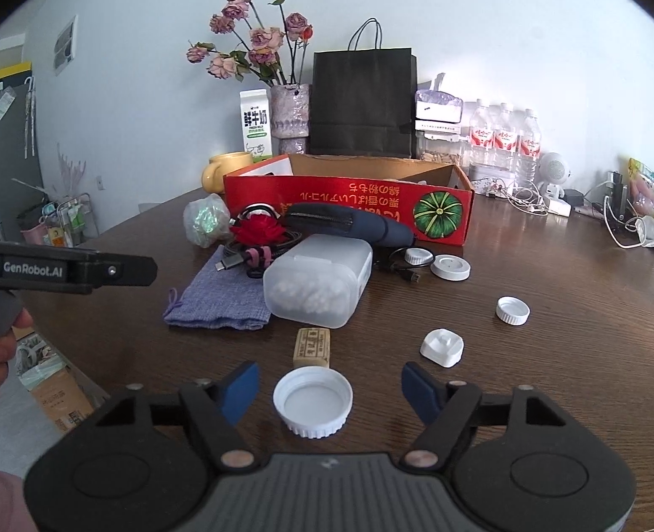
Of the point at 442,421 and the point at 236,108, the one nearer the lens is the point at 442,421.
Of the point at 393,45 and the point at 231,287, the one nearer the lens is the point at 231,287.
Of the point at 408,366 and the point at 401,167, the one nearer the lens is the point at 408,366.
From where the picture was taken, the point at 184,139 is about 41.2 in away.
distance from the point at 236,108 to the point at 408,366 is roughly 40.6 in
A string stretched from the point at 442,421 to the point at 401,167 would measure 21.3 in.
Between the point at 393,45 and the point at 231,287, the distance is 29.9 in.
